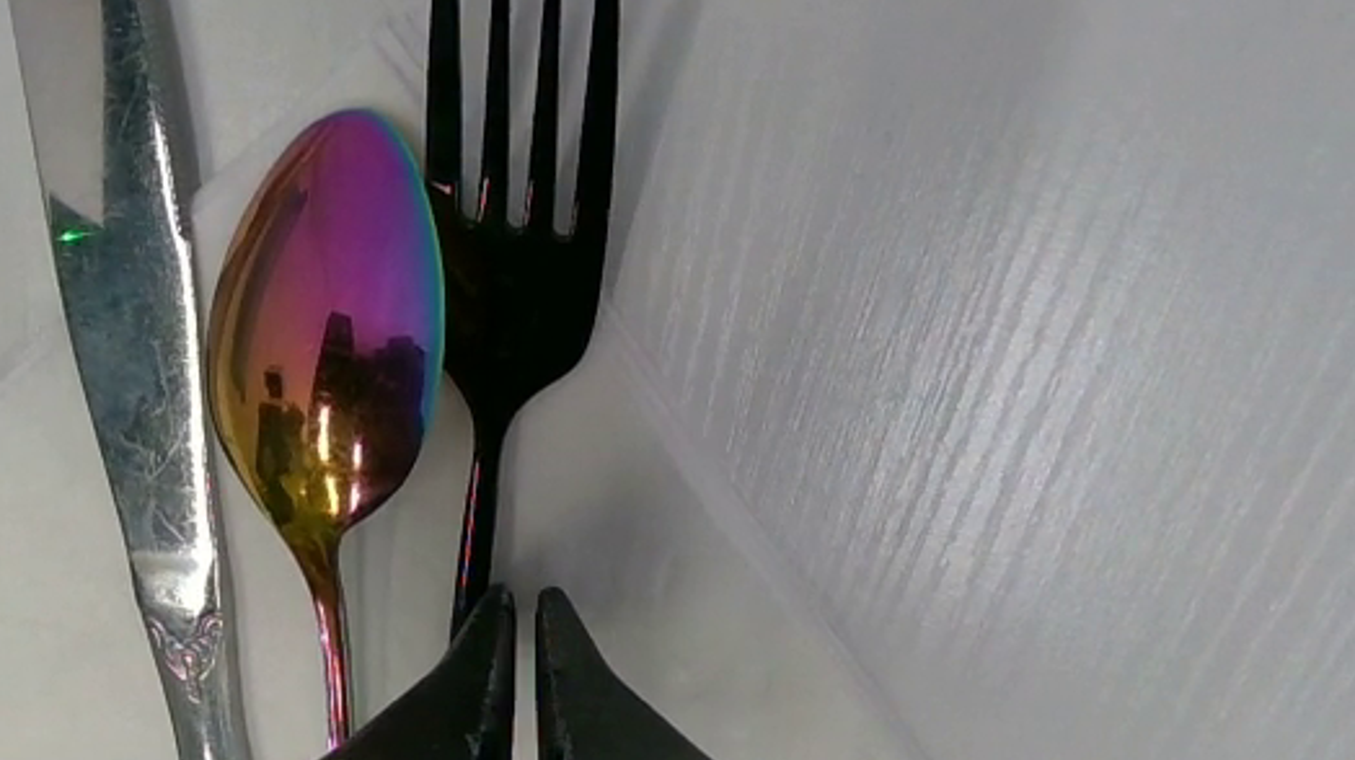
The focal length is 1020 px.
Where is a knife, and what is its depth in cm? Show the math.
Location: (133, 365)
Edge pixels: (69, 331), (197, 309)
Size in pixels = √((197 − 69)² + (331 − 309)²) = 130 px
True size ≈ 1.9 cm
Distance = focal length × true size ÷ size in pixels = 1020 × 1.9 ÷ 130 = 14.9 cm
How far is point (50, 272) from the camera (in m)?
0.141
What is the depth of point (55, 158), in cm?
13.4
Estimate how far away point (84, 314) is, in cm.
13.9
